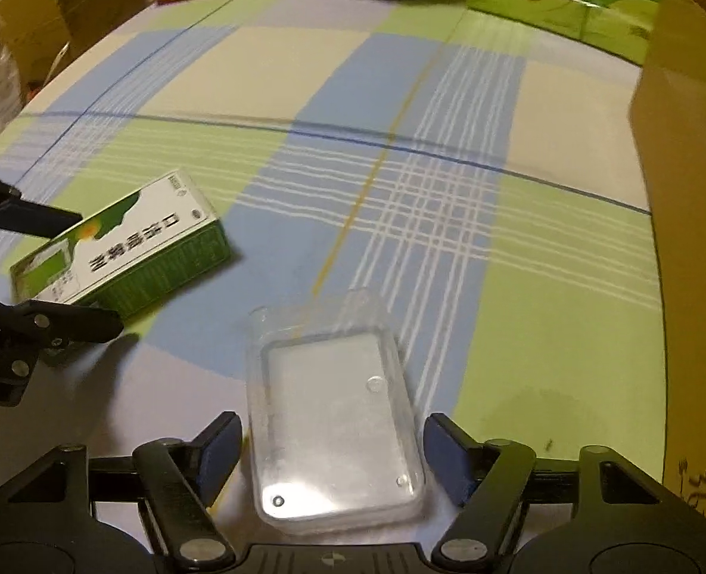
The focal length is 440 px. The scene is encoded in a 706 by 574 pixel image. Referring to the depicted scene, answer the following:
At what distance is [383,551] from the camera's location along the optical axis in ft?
0.19

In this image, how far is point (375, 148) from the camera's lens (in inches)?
10.56

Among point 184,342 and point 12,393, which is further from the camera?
point 184,342

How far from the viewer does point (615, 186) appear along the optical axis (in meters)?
0.24

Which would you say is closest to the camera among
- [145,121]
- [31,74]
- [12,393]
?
[12,393]

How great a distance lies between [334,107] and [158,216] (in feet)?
0.52

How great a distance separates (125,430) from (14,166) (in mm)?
299

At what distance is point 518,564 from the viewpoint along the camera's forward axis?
5.1 centimetres

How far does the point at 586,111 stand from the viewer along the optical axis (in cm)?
29.4

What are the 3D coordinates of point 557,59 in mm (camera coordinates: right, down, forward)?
(190, -211, 345)

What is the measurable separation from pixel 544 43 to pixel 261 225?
1.123ft

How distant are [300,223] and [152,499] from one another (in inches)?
7.13

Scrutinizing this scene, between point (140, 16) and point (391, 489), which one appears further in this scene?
point (140, 16)

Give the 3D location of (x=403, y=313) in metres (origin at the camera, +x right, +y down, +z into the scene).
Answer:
(0.022, 0.012, 0.198)

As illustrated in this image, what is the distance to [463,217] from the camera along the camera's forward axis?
0.760 ft

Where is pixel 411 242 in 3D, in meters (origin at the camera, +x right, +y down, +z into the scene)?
(0.030, -0.022, 0.223)

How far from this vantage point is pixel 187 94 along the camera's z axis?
329 millimetres

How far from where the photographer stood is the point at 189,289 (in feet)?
0.69

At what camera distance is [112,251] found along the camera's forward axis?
7.30 inches

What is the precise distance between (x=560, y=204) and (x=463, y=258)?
7.7 centimetres

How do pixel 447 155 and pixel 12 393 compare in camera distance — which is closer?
pixel 12 393

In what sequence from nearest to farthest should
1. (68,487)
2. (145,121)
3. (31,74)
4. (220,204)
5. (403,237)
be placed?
(68,487), (403,237), (220,204), (145,121), (31,74)

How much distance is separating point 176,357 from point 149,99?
26.0cm
